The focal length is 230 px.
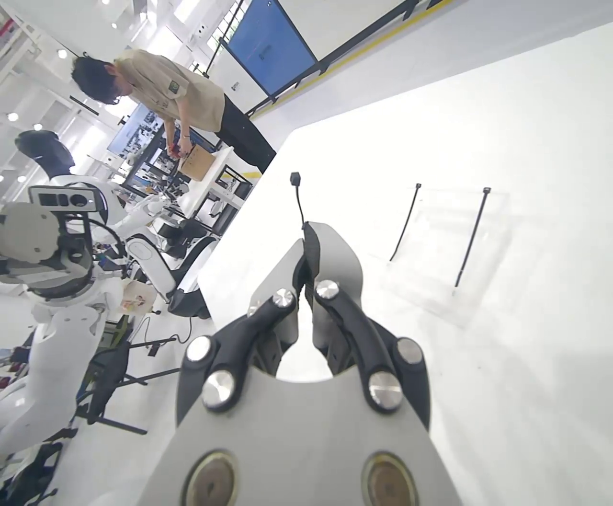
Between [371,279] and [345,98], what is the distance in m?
2.167

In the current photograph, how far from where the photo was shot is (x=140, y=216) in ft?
4.549

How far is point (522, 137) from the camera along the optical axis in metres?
0.224

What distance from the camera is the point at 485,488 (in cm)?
14.0

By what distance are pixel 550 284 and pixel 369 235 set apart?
0.177 metres

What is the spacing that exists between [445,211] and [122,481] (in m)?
3.023

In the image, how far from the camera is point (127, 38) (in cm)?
363.7

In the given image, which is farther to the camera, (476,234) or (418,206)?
(418,206)

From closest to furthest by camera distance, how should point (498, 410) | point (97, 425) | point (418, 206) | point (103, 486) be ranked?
1. point (498, 410)
2. point (418, 206)
3. point (103, 486)
4. point (97, 425)

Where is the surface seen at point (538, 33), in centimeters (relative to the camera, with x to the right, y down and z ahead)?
(107.1, -99.0, 100.1)

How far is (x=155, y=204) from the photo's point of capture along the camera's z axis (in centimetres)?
144.5

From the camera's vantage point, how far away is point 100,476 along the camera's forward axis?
2.009 meters

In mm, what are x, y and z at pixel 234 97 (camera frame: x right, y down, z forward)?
(-1353, -2592, 3801)

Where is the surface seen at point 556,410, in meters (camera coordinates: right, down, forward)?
(0.157, 0.107, 0.136)

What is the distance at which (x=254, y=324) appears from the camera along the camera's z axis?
2.86 inches

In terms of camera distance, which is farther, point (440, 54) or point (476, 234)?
point (440, 54)

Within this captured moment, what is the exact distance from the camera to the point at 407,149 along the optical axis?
328mm

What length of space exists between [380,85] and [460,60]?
1.835 ft

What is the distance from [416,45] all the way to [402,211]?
201.2 centimetres

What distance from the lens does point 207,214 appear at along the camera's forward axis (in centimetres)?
268.1

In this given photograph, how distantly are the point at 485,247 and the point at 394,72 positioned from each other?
1.969 m

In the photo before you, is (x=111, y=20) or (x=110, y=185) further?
(x=111, y=20)

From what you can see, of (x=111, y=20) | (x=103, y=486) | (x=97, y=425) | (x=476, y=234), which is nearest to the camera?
(x=476, y=234)
